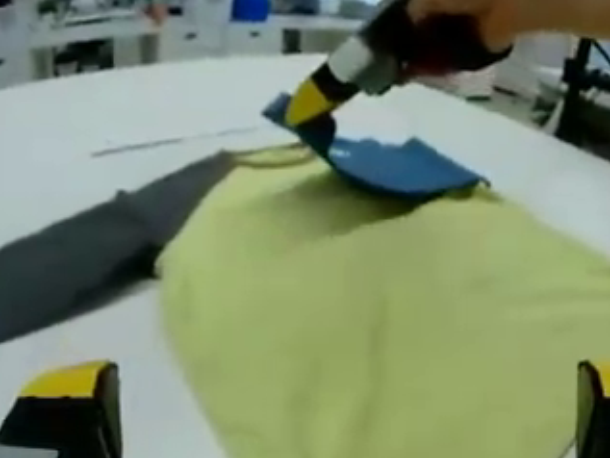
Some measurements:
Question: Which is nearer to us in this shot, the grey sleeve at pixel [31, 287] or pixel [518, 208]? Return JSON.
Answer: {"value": "grey sleeve at pixel [31, 287]"}

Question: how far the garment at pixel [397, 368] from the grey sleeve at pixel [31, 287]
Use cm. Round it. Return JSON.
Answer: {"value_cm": 26}

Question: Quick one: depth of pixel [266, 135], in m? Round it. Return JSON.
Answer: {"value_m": 0.54}

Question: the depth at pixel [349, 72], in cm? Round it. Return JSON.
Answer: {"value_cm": 27}

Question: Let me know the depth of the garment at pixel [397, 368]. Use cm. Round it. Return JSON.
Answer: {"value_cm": 22}

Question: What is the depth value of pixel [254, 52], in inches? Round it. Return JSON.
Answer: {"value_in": 94}

